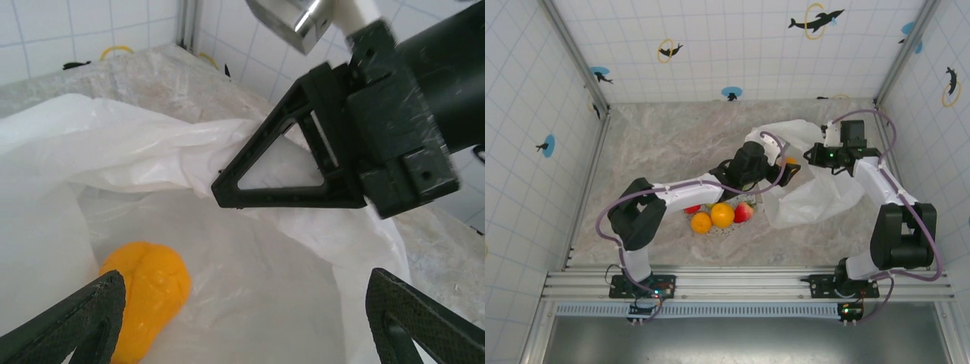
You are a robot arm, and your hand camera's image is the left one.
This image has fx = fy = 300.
- Give the along-axis distance from the fingertip plane to the orange fruit seen at (148,292). Report lengths in cm. Roughly is fine.
- 8 centimeters.
- Which way should I jog the tool to line it up with the orange fruit seen at (148,292), left or right?
- Left.
